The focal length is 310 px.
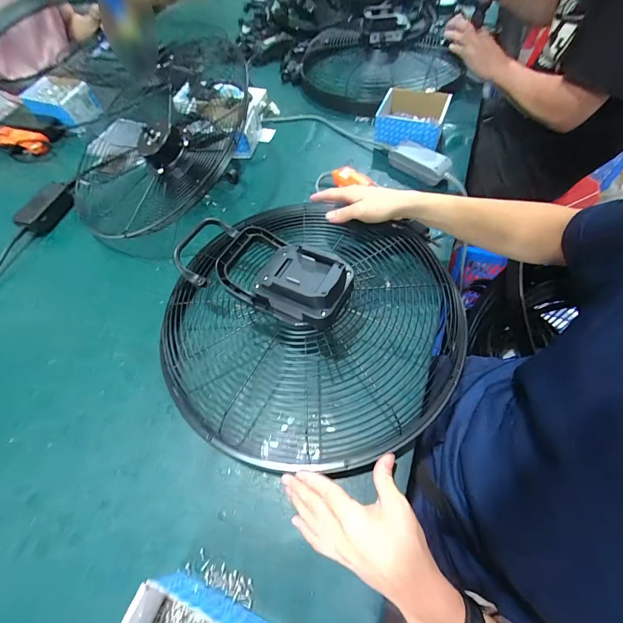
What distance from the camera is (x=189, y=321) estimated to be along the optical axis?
1.541 feet

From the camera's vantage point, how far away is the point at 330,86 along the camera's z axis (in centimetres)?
80.4

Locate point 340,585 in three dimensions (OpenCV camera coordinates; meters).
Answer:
(0.031, 0.290, 0.312)

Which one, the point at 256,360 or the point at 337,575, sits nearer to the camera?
the point at 337,575

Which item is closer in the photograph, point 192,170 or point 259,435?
point 259,435

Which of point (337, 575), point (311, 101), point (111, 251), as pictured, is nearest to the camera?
point (337, 575)

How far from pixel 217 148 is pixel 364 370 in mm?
535

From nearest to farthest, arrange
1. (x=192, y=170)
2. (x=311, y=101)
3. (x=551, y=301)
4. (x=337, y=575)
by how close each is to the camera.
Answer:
(x=337, y=575), (x=192, y=170), (x=311, y=101), (x=551, y=301)

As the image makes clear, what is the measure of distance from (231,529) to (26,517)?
0.844 ft

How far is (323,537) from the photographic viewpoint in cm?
30.9

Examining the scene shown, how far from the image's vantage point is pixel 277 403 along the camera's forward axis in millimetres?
425

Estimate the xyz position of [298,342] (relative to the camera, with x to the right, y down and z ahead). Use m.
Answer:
(-0.019, 0.048, 0.455)

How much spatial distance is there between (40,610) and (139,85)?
100.3 centimetres

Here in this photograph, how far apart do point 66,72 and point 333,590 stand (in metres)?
1.194

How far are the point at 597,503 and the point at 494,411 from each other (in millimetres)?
235

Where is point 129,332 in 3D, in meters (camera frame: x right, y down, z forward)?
(-0.298, 0.036, 0.508)

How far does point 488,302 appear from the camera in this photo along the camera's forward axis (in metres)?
1.009

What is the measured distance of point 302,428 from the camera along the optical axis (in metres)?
0.405

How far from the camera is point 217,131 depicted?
639 millimetres

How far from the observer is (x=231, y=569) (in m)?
0.326

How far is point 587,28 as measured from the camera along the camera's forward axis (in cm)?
55.2

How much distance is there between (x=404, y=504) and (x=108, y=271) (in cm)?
61.3

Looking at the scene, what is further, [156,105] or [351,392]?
[156,105]
